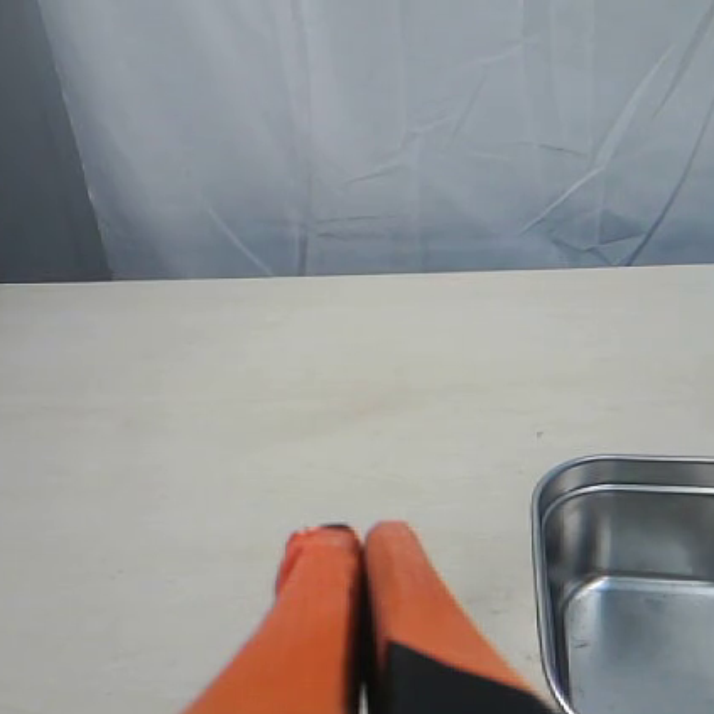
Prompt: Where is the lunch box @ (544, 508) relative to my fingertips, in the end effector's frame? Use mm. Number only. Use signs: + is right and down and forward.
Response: +78, +104, +201

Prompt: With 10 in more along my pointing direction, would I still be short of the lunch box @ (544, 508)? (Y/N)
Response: N.

